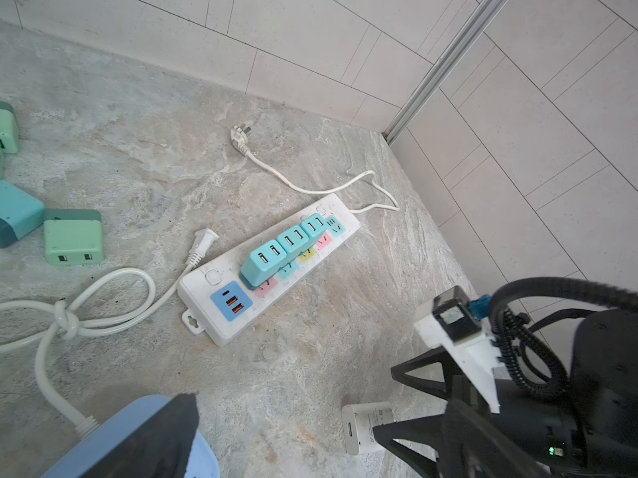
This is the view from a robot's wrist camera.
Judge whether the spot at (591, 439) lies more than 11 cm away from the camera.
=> yep
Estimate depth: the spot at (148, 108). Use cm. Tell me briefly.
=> Seen from the camera, the spot at (148, 108) lies at a depth of 41 cm.
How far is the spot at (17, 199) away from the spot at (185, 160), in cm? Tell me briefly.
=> distance from the spot at (17, 199) to the spot at (185, 160) is roughly 18 cm
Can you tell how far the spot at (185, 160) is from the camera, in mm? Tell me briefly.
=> The spot at (185, 160) has a depth from the camera of 391 mm.
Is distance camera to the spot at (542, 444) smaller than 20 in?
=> yep
